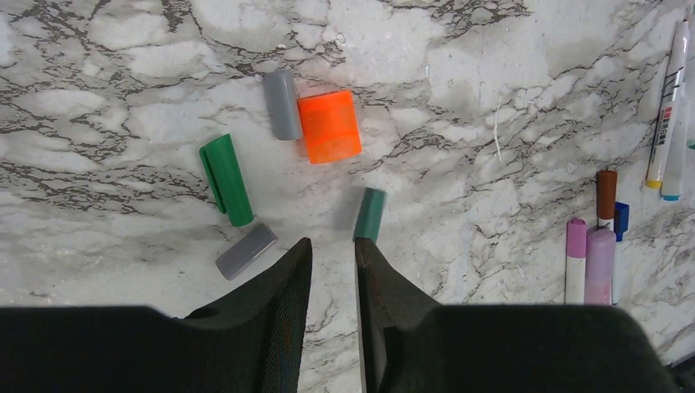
If the camera had to dodge the green cap at pixel column 218, row 155, which way should it dodge, left or right?
Answer: right
If the green cap at pixel column 218, row 155 were moved across to the opposite side of the gripper, which way would it go in the image, right or left?
Answer: right
